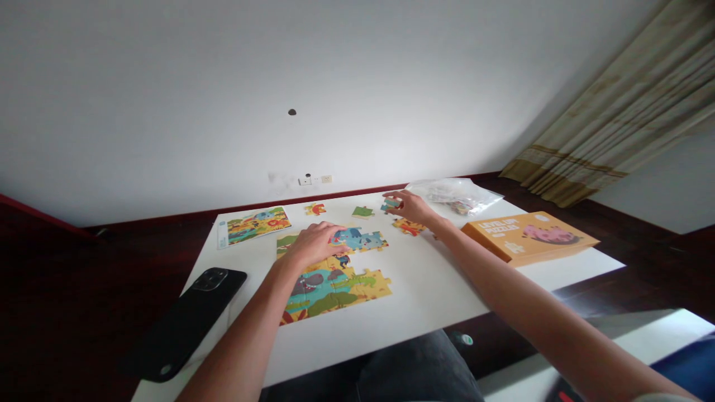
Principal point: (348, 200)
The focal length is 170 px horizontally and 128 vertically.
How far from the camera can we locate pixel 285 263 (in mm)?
299

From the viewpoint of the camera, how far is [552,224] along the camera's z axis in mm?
409

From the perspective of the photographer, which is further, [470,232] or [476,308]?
[470,232]

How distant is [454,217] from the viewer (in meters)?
0.510

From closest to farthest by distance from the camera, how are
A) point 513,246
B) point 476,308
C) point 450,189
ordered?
point 476,308 → point 513,246 → point 450,189

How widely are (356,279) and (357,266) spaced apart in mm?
32

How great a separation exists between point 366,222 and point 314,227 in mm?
149

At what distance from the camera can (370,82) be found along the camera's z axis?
1176mm

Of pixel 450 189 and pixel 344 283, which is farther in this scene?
pixel 450 189

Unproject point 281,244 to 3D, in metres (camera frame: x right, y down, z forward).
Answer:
(-0.165, 0.144, 0.428)

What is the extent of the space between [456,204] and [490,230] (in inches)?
6.69

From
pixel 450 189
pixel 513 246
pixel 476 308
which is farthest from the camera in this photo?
pixel 450 189

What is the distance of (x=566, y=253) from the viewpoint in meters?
0.345

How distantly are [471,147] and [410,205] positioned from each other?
1.737 meters

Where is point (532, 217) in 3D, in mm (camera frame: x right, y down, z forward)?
(461, 58, 430)

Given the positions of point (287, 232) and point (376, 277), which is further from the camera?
point (287, 232)

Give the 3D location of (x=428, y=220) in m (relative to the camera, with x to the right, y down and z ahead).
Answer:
(0.185, 0.061, 0.396)

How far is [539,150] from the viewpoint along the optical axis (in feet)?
5.420

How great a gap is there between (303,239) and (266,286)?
0.113 meters

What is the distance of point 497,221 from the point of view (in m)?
0.417

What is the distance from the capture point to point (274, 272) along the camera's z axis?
28.8 centimetres

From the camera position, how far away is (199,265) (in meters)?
0.381

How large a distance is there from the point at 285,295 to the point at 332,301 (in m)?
0.094
